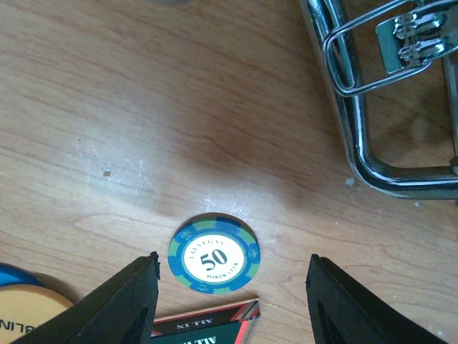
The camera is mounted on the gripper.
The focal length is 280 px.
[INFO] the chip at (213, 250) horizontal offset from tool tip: left by 8 mm
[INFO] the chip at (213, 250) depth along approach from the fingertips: 21 mm
